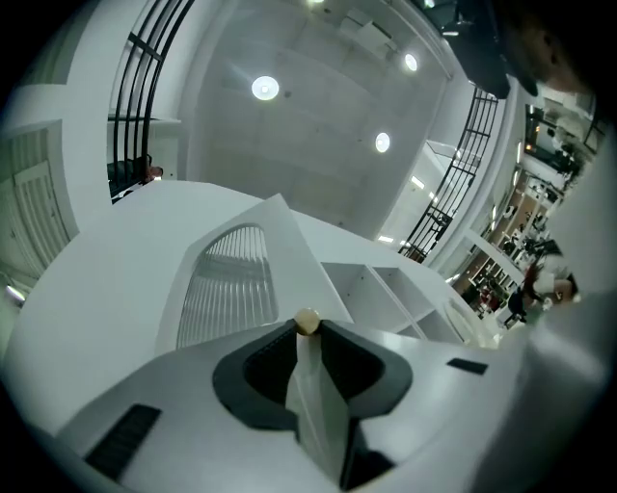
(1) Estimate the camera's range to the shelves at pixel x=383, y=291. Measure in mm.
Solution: approx. 539 millimetres
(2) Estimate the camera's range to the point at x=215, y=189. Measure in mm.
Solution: approx. 1617 millimetres
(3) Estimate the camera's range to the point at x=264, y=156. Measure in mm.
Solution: approx. 3488 millimetres
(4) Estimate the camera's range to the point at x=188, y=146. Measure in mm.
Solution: approx. 2038 millimetres
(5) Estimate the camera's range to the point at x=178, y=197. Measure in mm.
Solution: approx. 1118 millimetres
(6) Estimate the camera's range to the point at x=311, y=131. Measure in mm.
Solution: approx. 3349 millimetres
